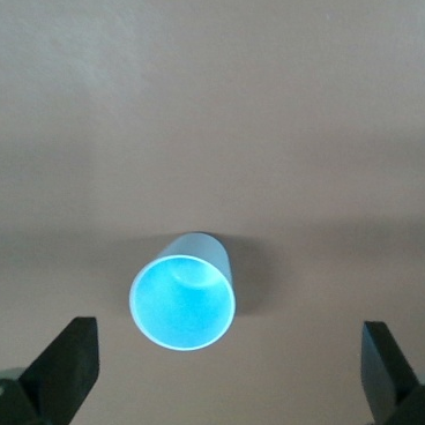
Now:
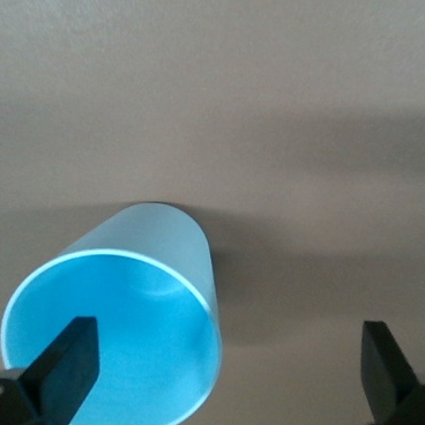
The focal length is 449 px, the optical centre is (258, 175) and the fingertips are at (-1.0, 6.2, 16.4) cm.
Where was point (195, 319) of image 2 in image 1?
[223, 296]
